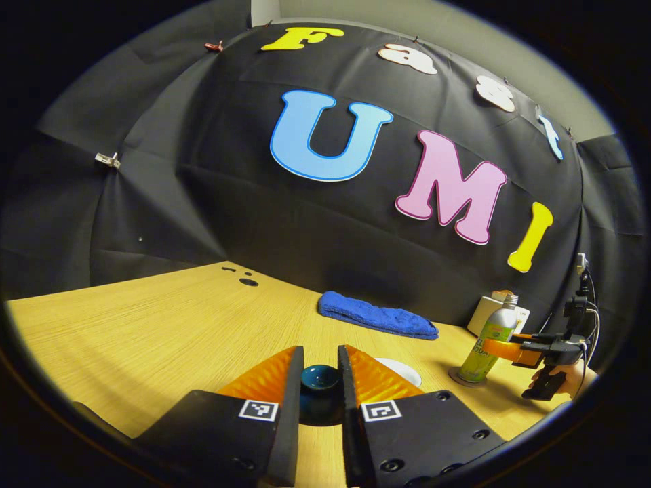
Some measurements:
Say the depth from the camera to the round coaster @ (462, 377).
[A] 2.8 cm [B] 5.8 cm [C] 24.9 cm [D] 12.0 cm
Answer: C
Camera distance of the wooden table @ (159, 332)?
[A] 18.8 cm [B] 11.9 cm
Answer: A
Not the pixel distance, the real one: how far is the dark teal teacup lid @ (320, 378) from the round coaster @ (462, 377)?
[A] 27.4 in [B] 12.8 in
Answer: B
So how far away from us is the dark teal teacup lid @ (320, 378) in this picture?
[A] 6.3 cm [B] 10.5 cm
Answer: B
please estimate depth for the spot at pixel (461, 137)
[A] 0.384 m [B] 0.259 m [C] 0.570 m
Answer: C
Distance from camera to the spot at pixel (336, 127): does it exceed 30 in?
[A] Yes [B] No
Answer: B
